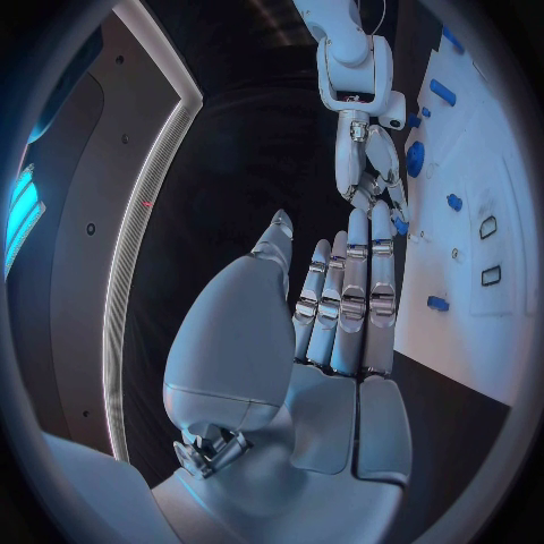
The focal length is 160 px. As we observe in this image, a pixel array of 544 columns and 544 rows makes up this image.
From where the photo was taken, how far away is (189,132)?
1060 mm

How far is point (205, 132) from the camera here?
979 mm

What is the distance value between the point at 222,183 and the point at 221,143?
0.32 meters

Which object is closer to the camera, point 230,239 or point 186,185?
point 230,239

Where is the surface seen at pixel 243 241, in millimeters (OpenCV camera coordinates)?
(-139, -112, 688)

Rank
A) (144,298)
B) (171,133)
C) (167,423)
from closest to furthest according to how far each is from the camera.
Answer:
(167,423)
(144,298)
(171,133)

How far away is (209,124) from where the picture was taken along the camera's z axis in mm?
997

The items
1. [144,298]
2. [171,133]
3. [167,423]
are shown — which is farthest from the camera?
[171,133]

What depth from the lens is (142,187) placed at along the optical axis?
0.86 m

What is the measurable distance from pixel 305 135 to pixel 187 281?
0.90 meters

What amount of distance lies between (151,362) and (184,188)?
0.89 m

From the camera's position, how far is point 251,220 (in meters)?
0.70

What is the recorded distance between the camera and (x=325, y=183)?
2.135 ft

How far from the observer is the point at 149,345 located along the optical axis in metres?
0.70

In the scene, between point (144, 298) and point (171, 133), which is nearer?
point (144, 298)

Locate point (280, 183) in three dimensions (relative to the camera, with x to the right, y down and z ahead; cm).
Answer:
(3.2, -34.8, 70.5)

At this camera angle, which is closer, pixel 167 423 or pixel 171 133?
pixel 167 423

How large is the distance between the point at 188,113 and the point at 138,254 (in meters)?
1.15

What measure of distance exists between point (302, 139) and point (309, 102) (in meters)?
0.34

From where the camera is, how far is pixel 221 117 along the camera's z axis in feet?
3.19

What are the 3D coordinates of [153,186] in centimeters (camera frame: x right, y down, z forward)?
(-94.4, -54.3, 92.7)

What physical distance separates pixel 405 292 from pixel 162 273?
105.3 centimetres

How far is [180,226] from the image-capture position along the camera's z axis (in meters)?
0.81
